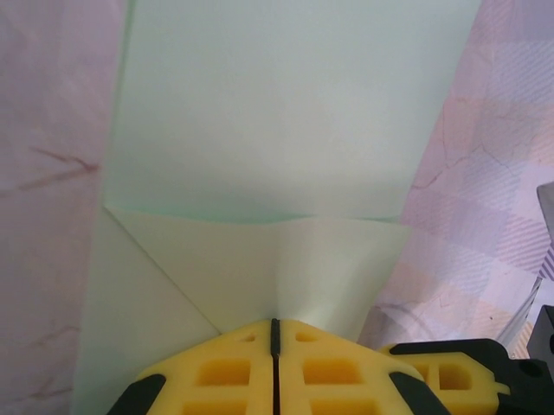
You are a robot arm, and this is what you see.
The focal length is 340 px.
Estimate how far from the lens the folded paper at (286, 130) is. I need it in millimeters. Its depth is about 73 mm.
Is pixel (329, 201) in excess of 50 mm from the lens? Yep
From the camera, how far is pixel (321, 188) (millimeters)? Maybe 88 mm.
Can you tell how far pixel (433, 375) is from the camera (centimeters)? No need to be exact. That's 12 cm.
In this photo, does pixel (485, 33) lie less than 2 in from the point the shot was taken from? Nope
